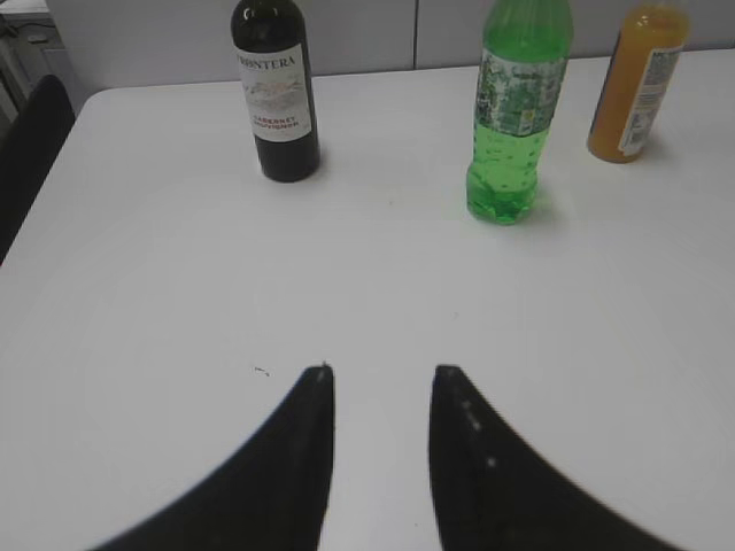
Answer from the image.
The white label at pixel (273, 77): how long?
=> 8.1 cm
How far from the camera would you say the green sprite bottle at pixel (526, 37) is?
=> 38.0 cm
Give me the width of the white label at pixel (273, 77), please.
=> 5.3 cm
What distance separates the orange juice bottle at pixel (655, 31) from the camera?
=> 46.9 cm
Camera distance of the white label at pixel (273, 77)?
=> 47.5 cm
